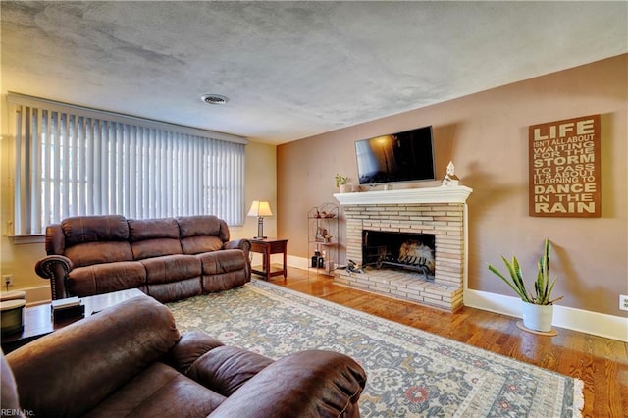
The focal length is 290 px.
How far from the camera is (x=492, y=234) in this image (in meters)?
3.16

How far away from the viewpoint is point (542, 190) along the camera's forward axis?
2824 millimetres

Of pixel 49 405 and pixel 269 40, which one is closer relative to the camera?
pixel 49 405

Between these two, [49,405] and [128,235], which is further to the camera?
[128,235]

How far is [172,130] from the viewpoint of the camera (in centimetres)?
445

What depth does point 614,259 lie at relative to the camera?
2.49 metres

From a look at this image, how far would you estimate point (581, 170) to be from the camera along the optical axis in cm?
262

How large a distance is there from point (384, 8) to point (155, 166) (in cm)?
381

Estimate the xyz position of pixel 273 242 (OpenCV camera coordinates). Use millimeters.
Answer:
(-595, 495, 4312)

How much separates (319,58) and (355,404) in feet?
8.14

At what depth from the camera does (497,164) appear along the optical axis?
3119mm

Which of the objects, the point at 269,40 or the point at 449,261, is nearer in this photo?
the point at 269,40

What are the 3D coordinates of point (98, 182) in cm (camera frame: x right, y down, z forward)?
(-283, -35, 388)

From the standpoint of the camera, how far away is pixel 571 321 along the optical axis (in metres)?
2.67

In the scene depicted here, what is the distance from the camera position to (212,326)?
8.84 feet

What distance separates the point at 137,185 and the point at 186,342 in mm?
3578

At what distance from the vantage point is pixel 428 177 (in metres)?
3.50

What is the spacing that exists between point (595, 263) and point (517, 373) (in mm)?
1422

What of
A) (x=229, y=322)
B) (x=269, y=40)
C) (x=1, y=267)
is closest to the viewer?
(x=269, y=40)

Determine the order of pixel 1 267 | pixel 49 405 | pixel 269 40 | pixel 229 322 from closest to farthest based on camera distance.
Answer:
pixel 49 405 < pixel 269 40 < pixel 229 322 < pixel 1 267

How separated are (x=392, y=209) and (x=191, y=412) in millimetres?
3418

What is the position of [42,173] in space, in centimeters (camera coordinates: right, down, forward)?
(-324, -43, 352)

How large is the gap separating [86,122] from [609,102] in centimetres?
560
